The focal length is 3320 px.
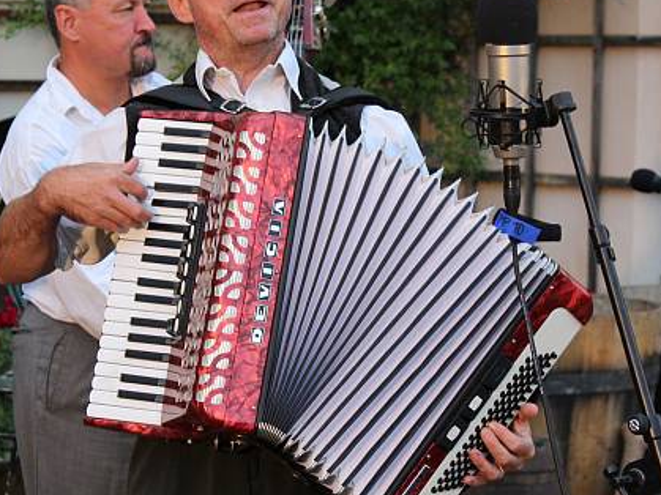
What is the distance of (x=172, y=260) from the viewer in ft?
16.6

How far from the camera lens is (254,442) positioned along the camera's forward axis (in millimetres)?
5170

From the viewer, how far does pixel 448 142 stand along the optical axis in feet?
47.1

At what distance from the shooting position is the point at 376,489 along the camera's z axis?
5.14m

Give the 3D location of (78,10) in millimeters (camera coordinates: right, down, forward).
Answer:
(-540, -508, 7108)

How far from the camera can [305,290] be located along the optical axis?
5.18 meters

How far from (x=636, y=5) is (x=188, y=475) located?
348 inches

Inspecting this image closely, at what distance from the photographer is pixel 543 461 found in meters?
11.1

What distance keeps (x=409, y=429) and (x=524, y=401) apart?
0.20 meters

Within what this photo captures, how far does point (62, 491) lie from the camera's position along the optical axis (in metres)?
6.77

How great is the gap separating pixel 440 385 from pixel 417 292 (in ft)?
0.50

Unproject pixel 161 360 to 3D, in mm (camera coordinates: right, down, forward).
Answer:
(-255, 171, 5030)

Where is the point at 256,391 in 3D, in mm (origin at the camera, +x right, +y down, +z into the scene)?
(-112, 219, 5037)

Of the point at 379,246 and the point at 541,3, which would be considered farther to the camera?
the point at 541,3

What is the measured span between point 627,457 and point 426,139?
3.11 meters

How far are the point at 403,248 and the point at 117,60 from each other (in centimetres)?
194

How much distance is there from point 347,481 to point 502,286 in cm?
40

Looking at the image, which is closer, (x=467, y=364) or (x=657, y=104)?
(x=467, y=364)

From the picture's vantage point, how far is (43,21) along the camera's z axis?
13819mm

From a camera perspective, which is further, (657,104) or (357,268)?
(657,104)

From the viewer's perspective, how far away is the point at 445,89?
14501 millimetres
